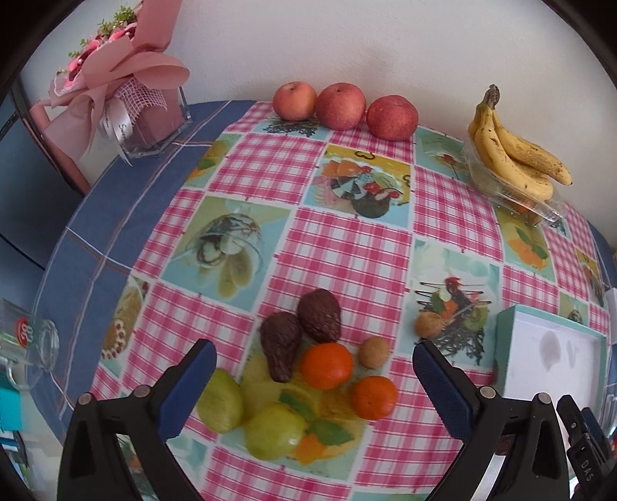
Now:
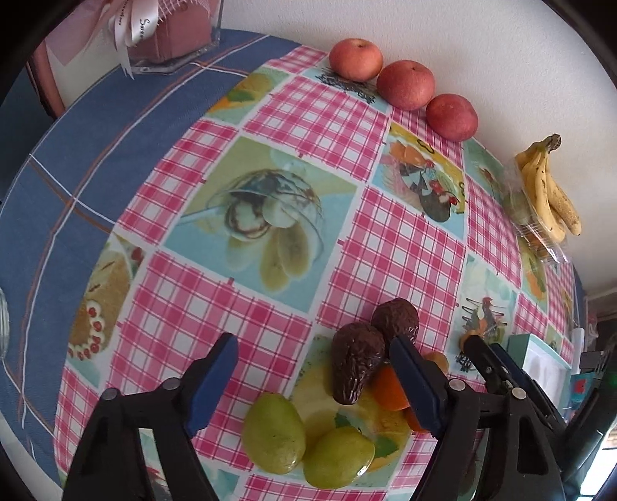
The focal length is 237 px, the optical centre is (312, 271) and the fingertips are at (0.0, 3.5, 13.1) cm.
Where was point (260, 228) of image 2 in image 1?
[218, 257]
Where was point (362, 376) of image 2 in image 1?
[279, 354]
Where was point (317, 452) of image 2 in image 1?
[252, 420]
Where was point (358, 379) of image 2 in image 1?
[277, 357]
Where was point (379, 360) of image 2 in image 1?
[292, 340]
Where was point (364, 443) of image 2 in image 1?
[282, 413]
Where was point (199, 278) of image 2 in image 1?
[181, 296]
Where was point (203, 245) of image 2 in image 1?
[183, 274]
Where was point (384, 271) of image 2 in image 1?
[316, 271]
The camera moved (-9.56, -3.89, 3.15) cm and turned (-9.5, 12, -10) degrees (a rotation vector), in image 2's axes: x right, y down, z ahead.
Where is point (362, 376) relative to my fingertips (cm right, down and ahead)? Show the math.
Match in image 1: (279, 354)
Lens distortion: small
Corrected for the turn = (279, 354) rotated by (9.5, -12, 10) degrees = (218, 304)
Disparity in x = 218 - 362 = -144 px
Pixels from centre = 218 - 312 = -94 px
Depth = (focal length * move right - pixels from centre * move ahead) / disparity = (237 * (-9.56) - (-94) * 3.15) / (-144) = (-2265.72 - (-296.1)) / (-144) = -1969.62 / (-144) = 13.7 cm
Right of the camera ~ 3.1 cm
Down from the camera ~ 6.7 cm
Offset = (right, down, depth) - fingertips = (3.1, 6.7, 13.7) - (0.0, 3.5, 13.1) = (3.1, 3.2, 0.6) cm
Between the fingers? no
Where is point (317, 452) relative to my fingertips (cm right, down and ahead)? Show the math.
Match in image 1: (252, 420)
Lens distortion: too large to triangulate
Estimated depth ~ 11.6 cm
Right of the camera ~ 0.3 cm
Down from the camera ~ 11.2 cm
Offset = (right, down, depth) - fingertips = (0.3, 11.2, 11.6) - (0.0, 3.5, 13.1) = (0.3, 7.7, -1.5) cm
Between the fingers? no
